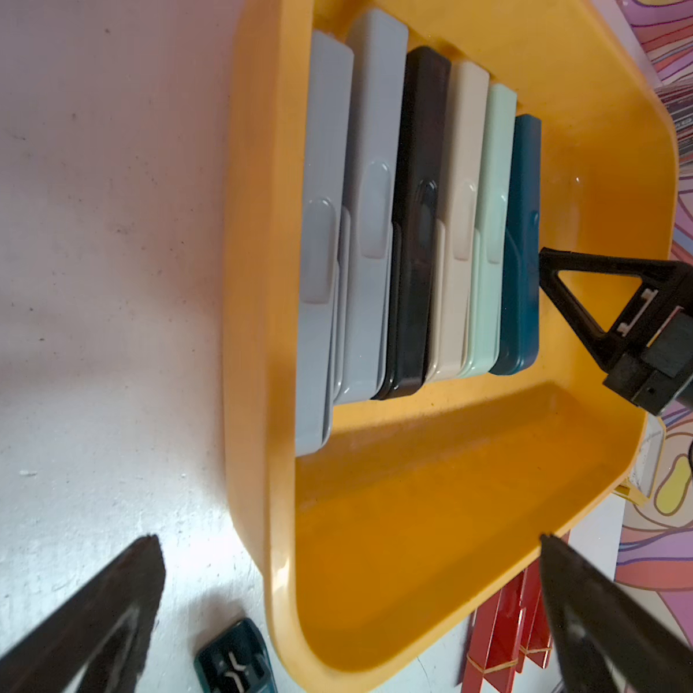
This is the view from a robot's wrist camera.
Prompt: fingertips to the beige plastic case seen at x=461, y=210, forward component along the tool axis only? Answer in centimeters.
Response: 12.8

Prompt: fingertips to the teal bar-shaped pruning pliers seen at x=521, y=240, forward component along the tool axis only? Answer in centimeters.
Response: 15.4

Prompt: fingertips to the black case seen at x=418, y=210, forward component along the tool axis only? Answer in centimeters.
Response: 11.0

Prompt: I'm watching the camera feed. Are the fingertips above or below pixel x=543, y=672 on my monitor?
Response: Above.

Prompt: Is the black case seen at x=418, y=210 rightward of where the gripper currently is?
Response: Yes.

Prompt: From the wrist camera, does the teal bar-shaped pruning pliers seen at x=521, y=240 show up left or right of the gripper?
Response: right

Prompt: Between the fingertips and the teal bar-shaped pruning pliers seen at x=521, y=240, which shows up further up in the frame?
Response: The teal bar-shaped pruning pliers seen at x=521, y=240.

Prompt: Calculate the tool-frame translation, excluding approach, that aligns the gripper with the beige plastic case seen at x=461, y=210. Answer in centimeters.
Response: right 5.6, up 5.6

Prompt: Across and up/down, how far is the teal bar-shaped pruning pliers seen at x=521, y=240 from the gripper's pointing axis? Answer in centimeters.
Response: right 9.9, up 3.7

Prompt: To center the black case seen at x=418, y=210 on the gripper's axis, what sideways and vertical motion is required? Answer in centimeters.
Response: right 3.2, up 5.9

